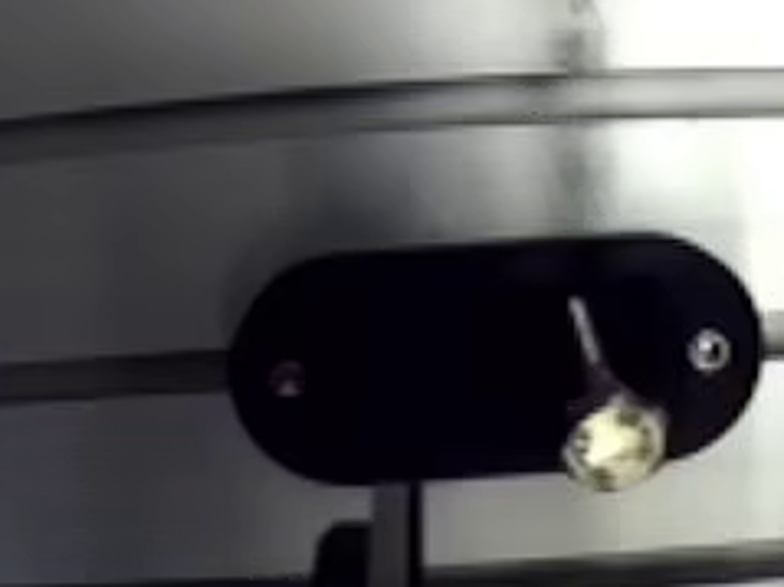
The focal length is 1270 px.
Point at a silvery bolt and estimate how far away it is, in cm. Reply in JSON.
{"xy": [601, 418], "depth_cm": 19.9}
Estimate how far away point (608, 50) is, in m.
0.24
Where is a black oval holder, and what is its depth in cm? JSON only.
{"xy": [444, 365], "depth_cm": 24.2}
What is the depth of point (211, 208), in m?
0.24
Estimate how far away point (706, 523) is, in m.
0.26
